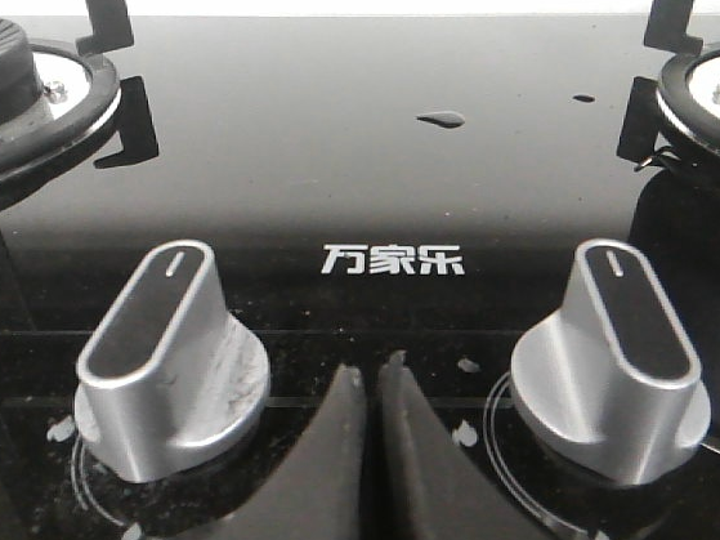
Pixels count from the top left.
**Question:** What is the distance between the camera and point [85, 360] in mm?
**Answer:** 121 millimetres

**Question:** Estimate, in the real 3D scene, the distance from point [366, 378] to point [85, 360]. Give it in mm.
**Answer:** 71 millimetres

**Question:** Camera-to-point [309, 513] range in mm?
**Answer:** 62 millimetres

